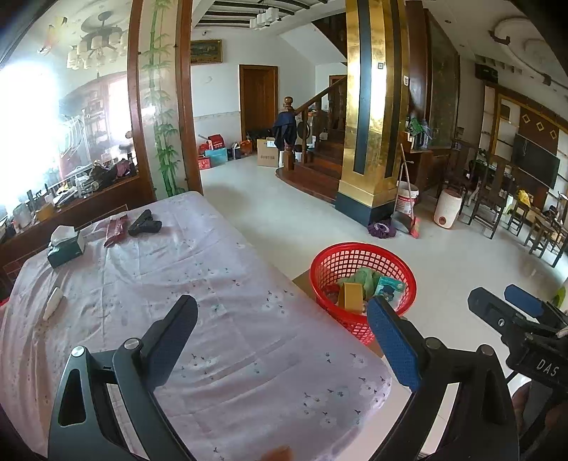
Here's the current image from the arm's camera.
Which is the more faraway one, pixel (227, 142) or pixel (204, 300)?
pixel (227, 142)
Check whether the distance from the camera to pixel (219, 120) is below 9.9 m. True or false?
True.
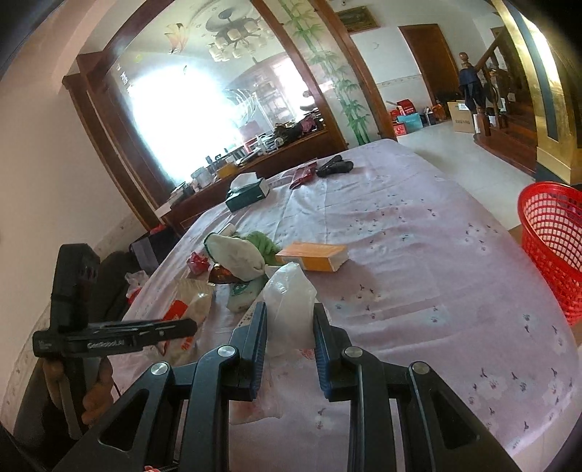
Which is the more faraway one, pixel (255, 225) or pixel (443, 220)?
pixel (255, 225)
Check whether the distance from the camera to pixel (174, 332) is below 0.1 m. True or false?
False.
